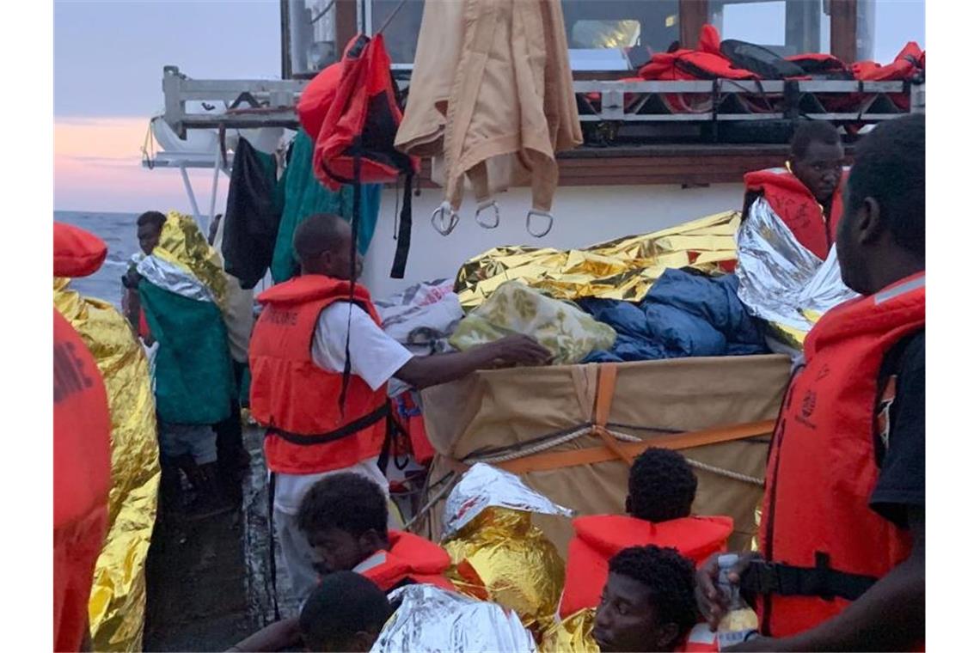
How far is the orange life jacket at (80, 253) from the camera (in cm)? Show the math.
Opposite edges: (71, 224), (71, 278)
Real size ≈ 9.6 cm
Size in the image = 278 - 224 = 54 px
Focal length ≈ 1170 px
Depth = focal length · real size / size in the image = 1170 · 9.6 / 54 = 208.0 cm
